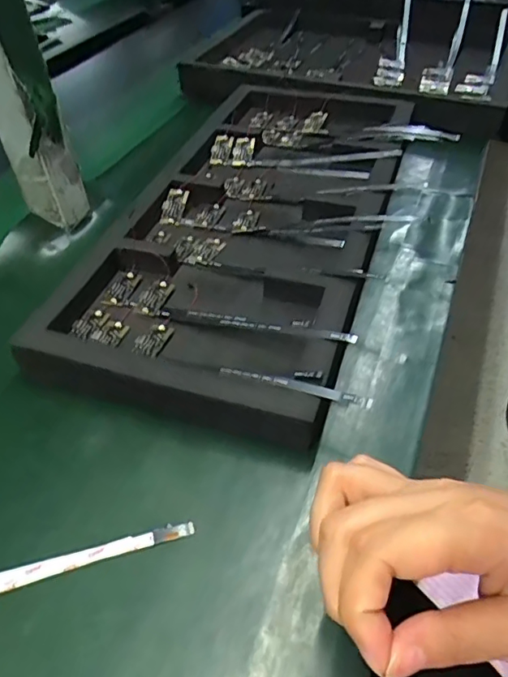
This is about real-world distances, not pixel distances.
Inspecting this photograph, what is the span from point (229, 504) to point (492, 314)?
1.452 metres

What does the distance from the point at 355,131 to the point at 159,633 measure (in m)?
0.520

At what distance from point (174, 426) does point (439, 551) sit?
200mm

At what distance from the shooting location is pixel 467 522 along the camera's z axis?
0.187 meters

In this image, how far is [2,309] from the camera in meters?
0.424

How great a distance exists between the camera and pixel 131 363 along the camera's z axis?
0.346 metres

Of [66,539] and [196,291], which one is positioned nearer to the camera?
[66,539]

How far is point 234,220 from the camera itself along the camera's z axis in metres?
0.487

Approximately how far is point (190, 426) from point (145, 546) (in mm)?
79

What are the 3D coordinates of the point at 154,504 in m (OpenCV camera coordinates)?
(-0.059, 0.098, 0.311)

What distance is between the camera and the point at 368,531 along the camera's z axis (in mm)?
190

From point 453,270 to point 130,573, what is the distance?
13.55 inches

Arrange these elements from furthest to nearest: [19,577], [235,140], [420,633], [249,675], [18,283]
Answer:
[235,140]
[18,283]
[19,577]
[249,675]
[420,633]

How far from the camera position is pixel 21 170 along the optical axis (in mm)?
458

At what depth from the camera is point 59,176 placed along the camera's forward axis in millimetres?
462

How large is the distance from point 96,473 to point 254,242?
24.1 centimetres

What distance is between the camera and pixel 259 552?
0.956ft

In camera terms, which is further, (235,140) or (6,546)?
(235,140)

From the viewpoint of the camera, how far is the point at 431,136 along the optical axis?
0.563 meters

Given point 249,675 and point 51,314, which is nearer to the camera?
point 249,675

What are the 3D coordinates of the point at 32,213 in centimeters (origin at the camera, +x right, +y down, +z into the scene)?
(-20.9, -11.8, 49.3)

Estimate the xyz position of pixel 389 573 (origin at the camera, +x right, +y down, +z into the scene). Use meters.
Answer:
(0.046, 0.080, 0.180)

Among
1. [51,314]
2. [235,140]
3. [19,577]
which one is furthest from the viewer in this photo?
[235,140]
